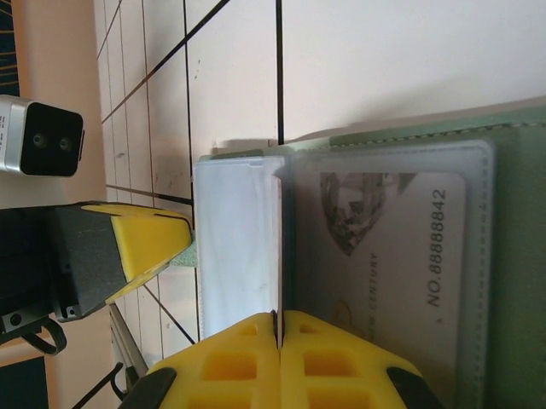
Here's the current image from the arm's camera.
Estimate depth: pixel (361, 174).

8.5 cm

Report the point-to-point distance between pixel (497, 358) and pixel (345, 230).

4.2 cm

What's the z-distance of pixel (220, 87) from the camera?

16.9 cm

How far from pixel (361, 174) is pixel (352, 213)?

1.0 cm

